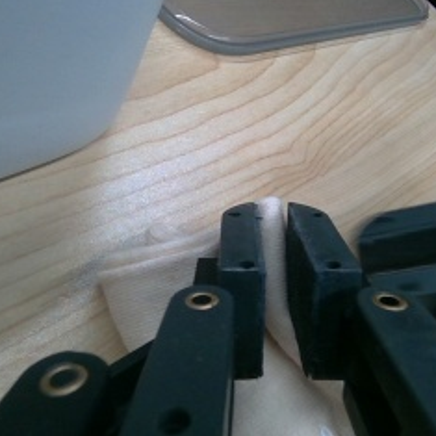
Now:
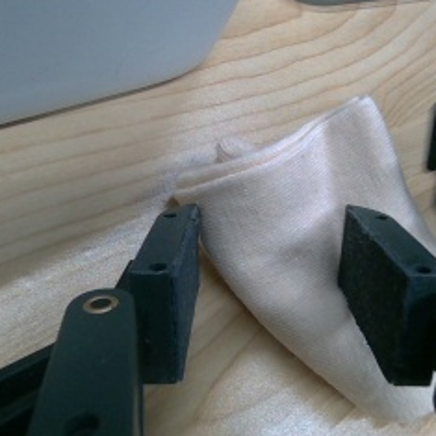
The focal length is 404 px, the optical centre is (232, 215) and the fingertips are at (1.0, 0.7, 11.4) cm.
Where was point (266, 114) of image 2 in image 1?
[181, 178]
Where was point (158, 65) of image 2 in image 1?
[48, 144]
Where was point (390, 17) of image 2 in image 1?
[310, 62]
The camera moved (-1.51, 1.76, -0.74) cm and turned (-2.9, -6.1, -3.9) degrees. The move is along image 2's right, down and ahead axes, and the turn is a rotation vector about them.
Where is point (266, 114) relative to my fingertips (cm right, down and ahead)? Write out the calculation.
Match in image 1: (181, 178)
Lens distortion: small
With the camera's turn undone = (181, 178) rotated by (2.9, 6.1, 3.9) degrees = (227, 156)
Shift in y = 156 - 114 = 42 px
Pixels from centre = 156 - 215 = -59 px
Depth = (focal length * move down - pixels from centre * move ahead) / shift = (404 * 1.76 - (-59) * (-0.74)) / 42 = (711.04 - 43.66) / 42 = 667.38 / 42 = 15.9 cm
Right of the camera = (x - centre x) * depth / focal length = (266 - 232) * 15.9 / 404 = 1.3 cm
Down from the camera = (y - centre y) * depth / focal length = (114 - 215) * 15.9 / 404 = -4.0 cm
From the fingertips = (right, down, depth) - fingertips = (1.3, -4.0, 15.9) - (1.0, 0.7, 11.4) = (0.3, -4.7, 4.5) cm
Between the fingers? no
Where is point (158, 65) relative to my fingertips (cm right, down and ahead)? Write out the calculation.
Match in image 1: (48, 144)
Lens distortion: small
With the camera's turn undone = (48, 144) rotated by (2.9, 6.1, 3.9) degrees = (102, 115)
Shift in x = 102 - 158 = -56 px
Pixels from centre = 102 - 232 = -130 px
Depth = (focal length * move right - pixels from centre * move ahead) / shift = (404 * (-1.51) - (-130) * (-0.74)) / (-56) = (-610.04 - 96.2) / (-56) = -706.24 / (-56) = 12.6 cm
Right of the camera = (x - centre x) * depth / focal length = (158 - 232) * 12.6 / 404 = -2.3 cm
Down from the camera = (y - centre y) * depth / focal length = (65 - 215) * 12.6 / 404 = -4.7 cm
From the fingertips = (right, down, depth) - fingertips = (-2.3, -4.7, 12.6) - (1.0, 0.7, 11.4) = (-3.3, -5.4, 1.2) cm
Between the fingers? no
